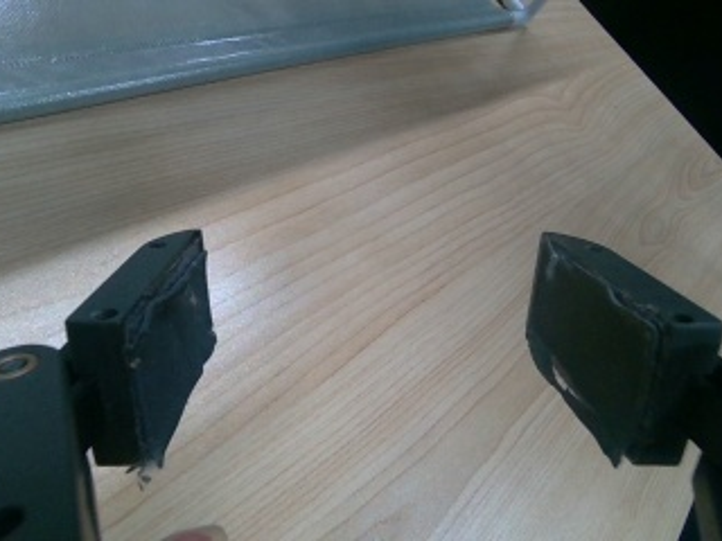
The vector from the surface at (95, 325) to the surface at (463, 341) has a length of 18.3 centimetres.
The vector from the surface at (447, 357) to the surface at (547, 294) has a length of 12.0 centimetres.
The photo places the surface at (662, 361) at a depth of 7.5 centimetres.
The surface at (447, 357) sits 21.9 centimetres from the camera.
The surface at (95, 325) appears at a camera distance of 6.7 centimetres.
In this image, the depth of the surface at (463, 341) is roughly 22.7 centimetres.
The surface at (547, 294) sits 10.4 centimetres from the camera.
